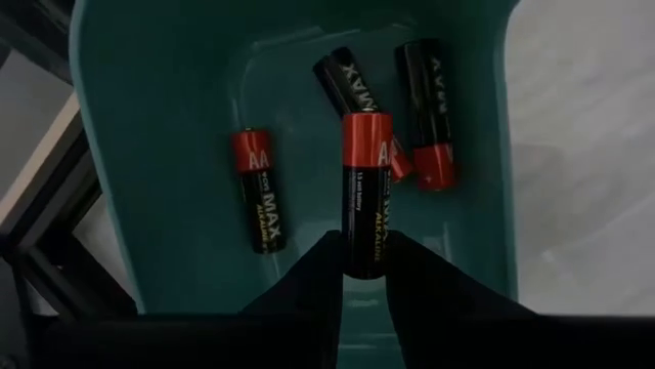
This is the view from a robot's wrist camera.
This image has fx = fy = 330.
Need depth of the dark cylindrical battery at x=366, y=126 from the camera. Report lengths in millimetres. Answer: 91 mm.
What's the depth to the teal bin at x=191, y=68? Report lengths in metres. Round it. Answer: 0.11 m.
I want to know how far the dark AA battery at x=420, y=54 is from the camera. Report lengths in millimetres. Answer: 105 mm.
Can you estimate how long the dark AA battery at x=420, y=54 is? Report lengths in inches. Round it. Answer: 2 in.
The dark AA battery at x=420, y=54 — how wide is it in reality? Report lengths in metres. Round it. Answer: 0.01 m.
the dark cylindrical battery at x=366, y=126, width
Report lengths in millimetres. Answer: 13 mm.
